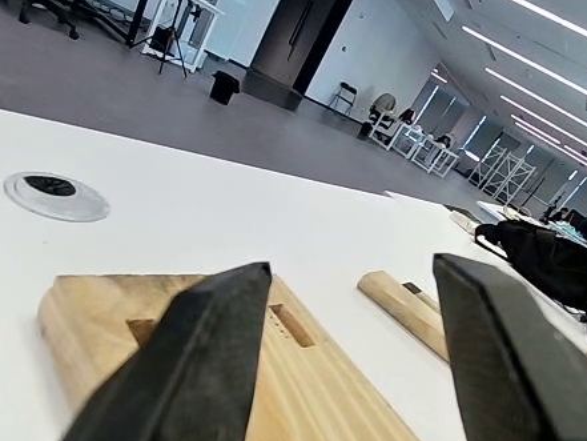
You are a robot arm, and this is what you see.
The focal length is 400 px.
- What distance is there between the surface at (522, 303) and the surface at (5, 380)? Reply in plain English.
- Measured point to point, the surface at (522, 303) and the surface at (5, 380) are 19.8 cm apart.
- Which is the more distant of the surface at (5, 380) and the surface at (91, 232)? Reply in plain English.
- Ranking the surface at (5, 380) and the surface at (91, 232) by depth, the farther comes out as the surface at (91, 232).
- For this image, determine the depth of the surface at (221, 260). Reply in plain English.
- The surface at (221, 260) has a depth from the camera of 33.6 cm.
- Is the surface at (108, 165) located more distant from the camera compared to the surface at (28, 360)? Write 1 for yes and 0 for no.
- 1
